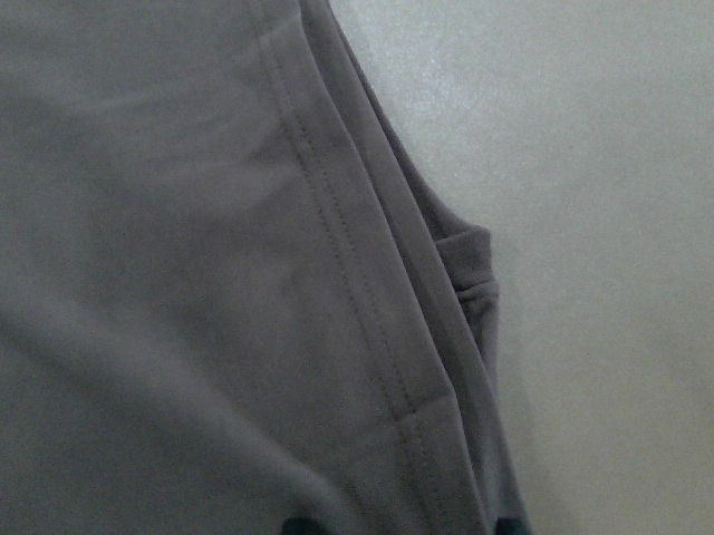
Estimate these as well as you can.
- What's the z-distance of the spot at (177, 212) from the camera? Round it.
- 18 cm
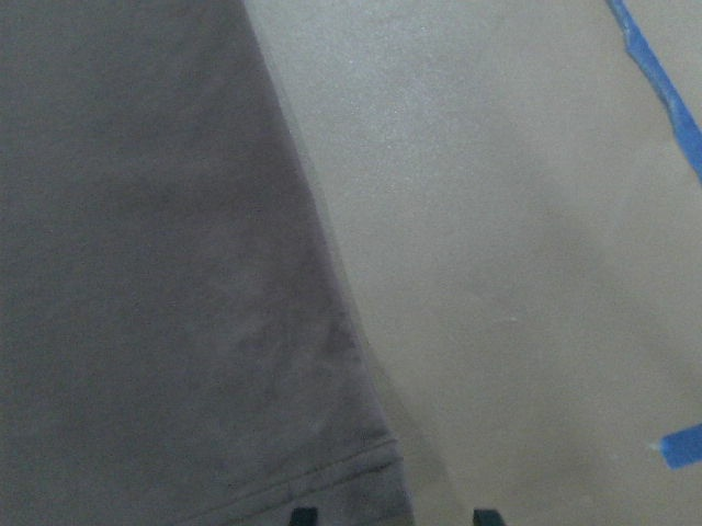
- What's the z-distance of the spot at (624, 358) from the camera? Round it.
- 17 cm
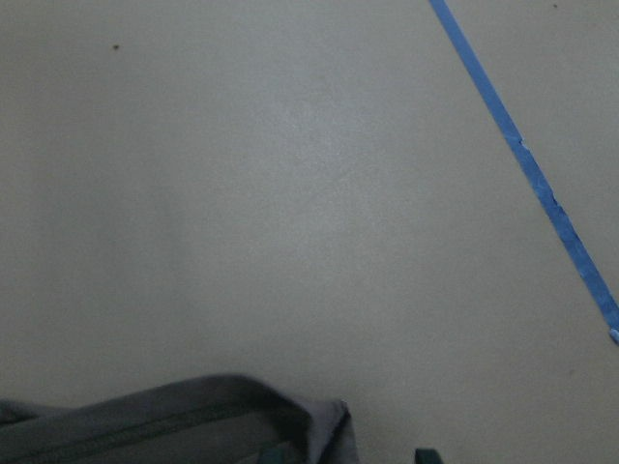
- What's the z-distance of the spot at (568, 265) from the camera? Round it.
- 24 cm
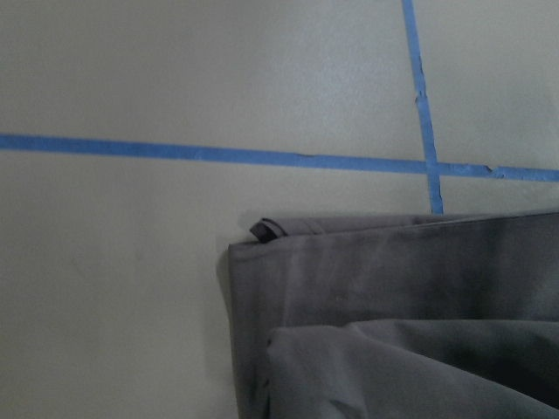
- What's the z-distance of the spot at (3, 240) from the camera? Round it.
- 22 cm
